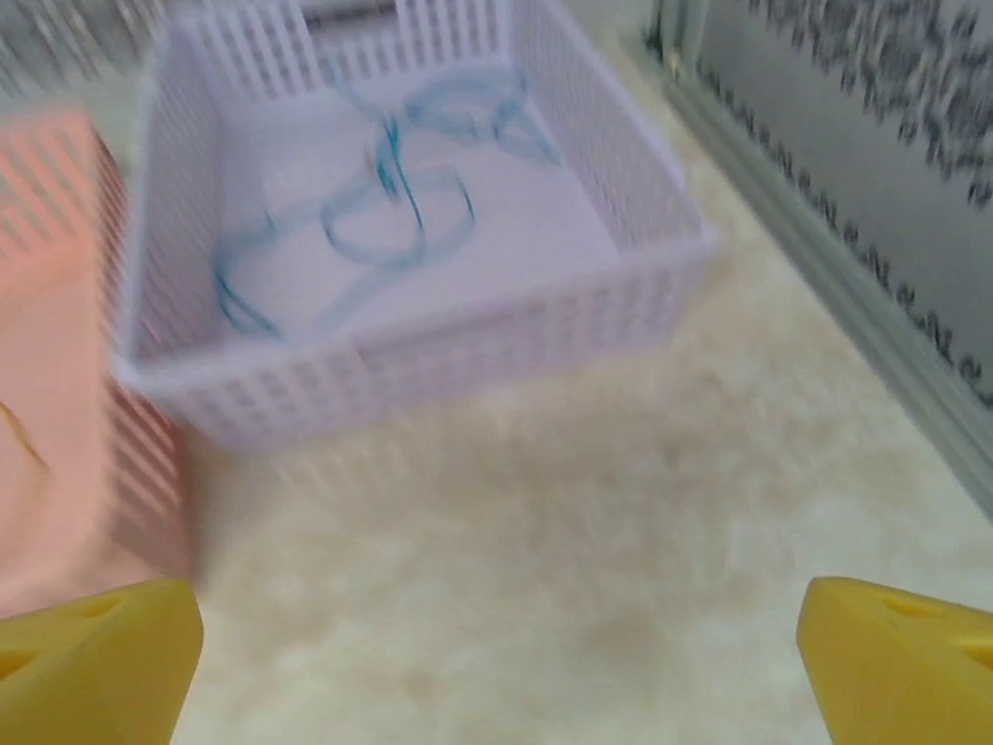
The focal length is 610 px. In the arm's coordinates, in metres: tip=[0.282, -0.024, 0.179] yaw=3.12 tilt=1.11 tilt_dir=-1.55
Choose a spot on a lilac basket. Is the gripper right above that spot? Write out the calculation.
Lilac basket: at (419, 357)
Going straight down, the gripper lands: below the picture
Error right in the picture ≈ -0.043 m
Error up in the picture ≈ 0.141 m
Picture right, in the arm's axes = (cos(yaw), sin(yaw)) = (cos(3.12), sin(3.12)) = (-1.000, 0.022)
Picture up, in the arm's axes = (-sin(yaw), cos(yaw)) = (-0.022, -1.000)
Move = error right * picture right + error up * picture up = -0.043 * (-1.000, 0.022) + 0.141 * (-0.022, -1.000) = (0.040, -0.142) m
New position = tip + move = (0.282, -0.024) + (0.040, -0.142) = (0.322, -0.166) m
Length of the move = sqrt(0.040^2 + (-0.142)^2) = 0.148 m
Lined up (within 0.02 m)? 0.148 >= 0.02, so no
